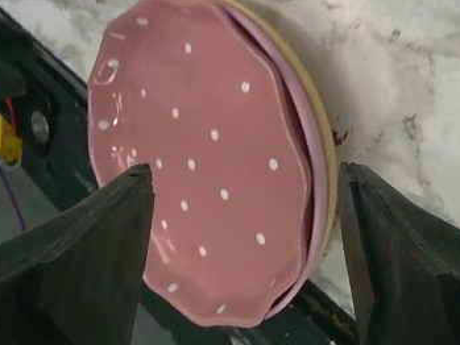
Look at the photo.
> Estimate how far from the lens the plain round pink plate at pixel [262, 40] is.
25.3cm
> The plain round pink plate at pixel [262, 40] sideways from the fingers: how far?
0.3cm right
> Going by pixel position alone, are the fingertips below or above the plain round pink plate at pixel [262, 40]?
below
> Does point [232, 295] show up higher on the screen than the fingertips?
no
